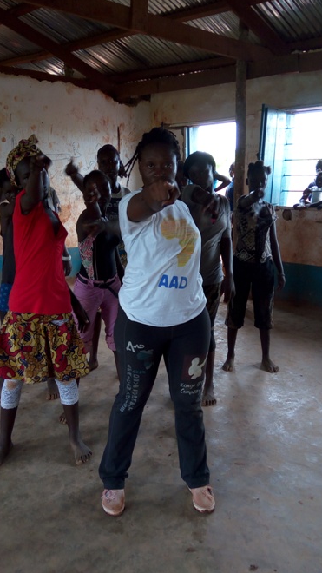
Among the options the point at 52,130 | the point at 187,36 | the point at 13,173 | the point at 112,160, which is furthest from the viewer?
the point at 52,130

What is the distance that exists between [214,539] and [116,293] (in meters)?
1.41

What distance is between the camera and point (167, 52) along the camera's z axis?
6.02 metres

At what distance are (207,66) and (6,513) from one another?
18.7ft

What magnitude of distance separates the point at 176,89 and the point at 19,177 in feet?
16.1

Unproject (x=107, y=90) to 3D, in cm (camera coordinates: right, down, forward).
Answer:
(-79, -288, 651)

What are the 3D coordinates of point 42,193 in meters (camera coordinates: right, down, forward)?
(-0.48, -0.38, 1.80)

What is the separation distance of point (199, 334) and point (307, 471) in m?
1.02

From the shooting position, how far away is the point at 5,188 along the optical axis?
8.97ft

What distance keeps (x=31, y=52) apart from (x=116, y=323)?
696cm

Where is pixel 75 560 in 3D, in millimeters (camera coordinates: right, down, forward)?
(-303, 974, 1588)

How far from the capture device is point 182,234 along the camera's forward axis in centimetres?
157

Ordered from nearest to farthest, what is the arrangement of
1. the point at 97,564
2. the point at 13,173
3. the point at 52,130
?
the point at 97,564 < the point at 13,173 < the point at 52,130

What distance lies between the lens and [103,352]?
12.0ft

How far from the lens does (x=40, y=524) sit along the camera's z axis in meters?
1.76

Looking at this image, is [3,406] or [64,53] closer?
[3,406]

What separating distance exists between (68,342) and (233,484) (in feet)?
3.23

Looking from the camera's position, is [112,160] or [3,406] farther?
[112,160]

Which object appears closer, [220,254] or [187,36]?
[220,254]

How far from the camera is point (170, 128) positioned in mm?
6515

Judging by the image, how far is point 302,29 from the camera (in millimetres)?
4884

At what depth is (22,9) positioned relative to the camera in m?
5.72

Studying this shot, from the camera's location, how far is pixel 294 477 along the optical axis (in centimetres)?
209
